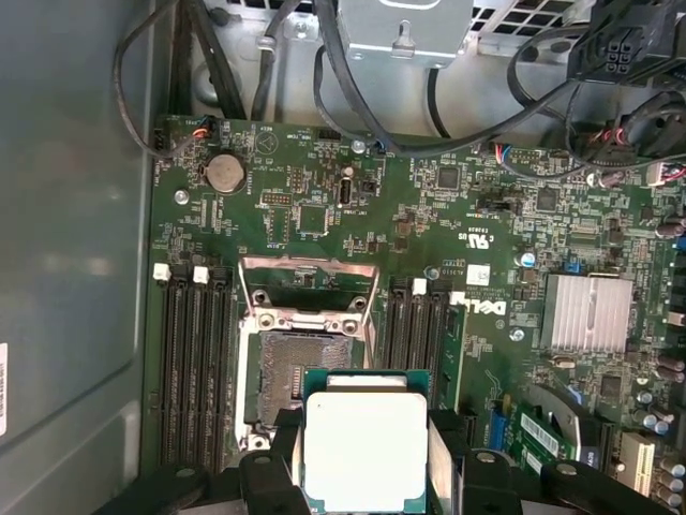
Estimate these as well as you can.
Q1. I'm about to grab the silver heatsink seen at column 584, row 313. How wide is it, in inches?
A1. 1.8 in

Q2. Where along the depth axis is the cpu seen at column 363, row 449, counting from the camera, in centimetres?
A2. 14.4 cm

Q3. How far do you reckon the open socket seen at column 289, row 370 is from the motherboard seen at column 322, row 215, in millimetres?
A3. 90 mm

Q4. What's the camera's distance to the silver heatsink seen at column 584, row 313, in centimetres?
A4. 23.9 cm

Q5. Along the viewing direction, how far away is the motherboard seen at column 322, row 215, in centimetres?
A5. 24.0 cm

